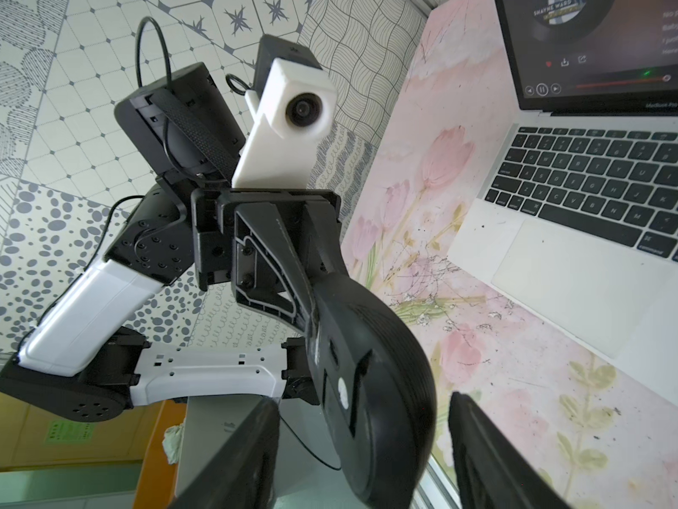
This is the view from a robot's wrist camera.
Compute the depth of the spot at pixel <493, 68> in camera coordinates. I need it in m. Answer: Approximately 0.438 m.
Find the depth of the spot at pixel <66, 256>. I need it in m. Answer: Approximately 0.590 m.
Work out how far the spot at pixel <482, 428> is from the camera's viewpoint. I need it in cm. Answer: Approximately 7.4 cm.
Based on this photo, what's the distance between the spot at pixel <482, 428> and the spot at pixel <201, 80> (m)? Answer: Approximately 0.250 m.
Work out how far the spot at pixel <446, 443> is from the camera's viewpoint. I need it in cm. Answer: Approximately 35.5 cm.
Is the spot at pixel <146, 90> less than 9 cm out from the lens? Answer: No.
